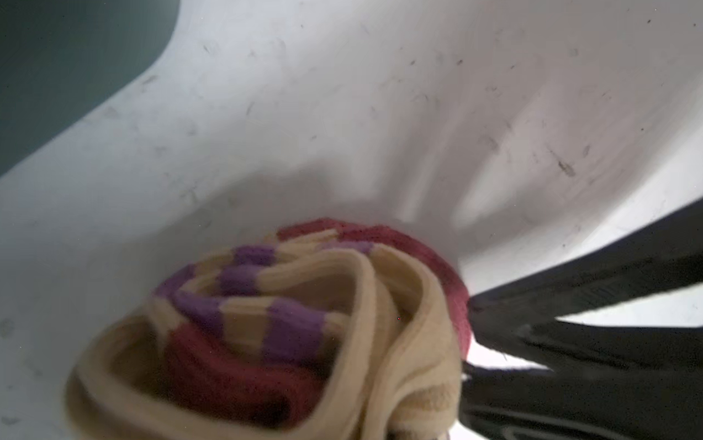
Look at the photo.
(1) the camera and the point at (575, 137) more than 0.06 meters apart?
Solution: Yes
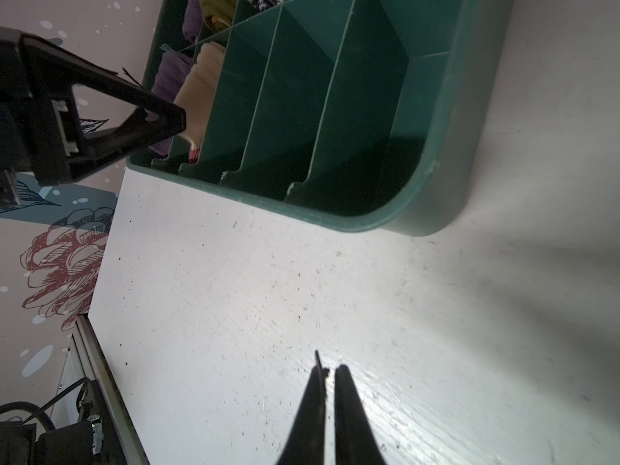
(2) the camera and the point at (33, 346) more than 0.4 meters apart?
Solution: Yes
